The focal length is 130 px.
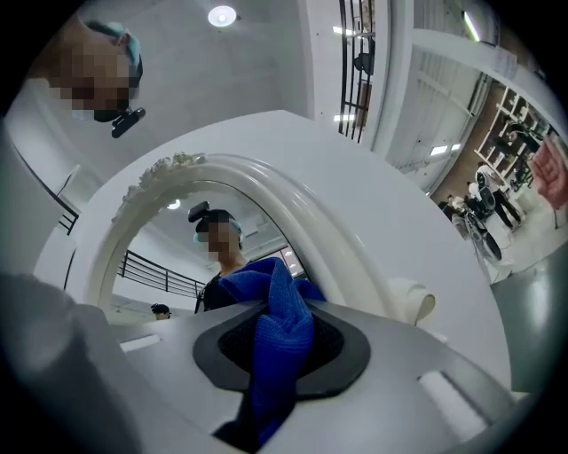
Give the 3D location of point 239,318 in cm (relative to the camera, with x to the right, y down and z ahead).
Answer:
(-2.5, 5.1, 6.6)

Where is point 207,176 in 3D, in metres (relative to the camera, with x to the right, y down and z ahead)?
(-0.138, -0.096, 0.216)

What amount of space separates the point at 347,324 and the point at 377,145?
106.83 inches

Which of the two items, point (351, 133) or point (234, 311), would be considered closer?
point (234, 311)

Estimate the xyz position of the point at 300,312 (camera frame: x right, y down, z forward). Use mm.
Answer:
(11, 53, 77)

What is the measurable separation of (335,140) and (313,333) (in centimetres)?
38.7

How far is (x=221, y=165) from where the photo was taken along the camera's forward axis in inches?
7.45

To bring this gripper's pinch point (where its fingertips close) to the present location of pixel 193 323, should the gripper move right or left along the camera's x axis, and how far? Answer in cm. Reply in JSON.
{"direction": "left", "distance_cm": 3.9}

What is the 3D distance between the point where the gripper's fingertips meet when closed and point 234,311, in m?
0.040

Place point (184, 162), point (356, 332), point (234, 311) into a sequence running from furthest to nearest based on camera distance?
1. point (184, 162)
2. point (234, 311)
3. point (356, 332)

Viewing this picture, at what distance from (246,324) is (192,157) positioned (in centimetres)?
31.2

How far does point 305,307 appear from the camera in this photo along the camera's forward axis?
82 millimetres

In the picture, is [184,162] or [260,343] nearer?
[260,343]

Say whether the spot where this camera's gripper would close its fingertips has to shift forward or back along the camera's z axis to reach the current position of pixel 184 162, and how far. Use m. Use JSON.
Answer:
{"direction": "forward", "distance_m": 0.122}

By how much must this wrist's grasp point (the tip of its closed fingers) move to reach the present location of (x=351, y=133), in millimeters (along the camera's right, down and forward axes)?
(1481, -2110, 2220)

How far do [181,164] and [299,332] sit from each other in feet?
1.120

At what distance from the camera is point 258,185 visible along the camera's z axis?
150mm

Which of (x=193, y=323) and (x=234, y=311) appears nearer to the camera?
(x=193, y=323)

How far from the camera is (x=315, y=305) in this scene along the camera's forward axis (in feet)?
0.278

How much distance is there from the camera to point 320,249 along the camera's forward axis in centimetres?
10.7

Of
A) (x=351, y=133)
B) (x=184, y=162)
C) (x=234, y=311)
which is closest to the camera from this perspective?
(x=234, y=311)

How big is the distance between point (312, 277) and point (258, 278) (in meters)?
0.045

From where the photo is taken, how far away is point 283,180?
0.477ft

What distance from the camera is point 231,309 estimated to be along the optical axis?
0.253ft

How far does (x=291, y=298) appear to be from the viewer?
0.086 meters

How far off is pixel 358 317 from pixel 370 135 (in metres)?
2.732

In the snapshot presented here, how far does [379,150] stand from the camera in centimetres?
176.7
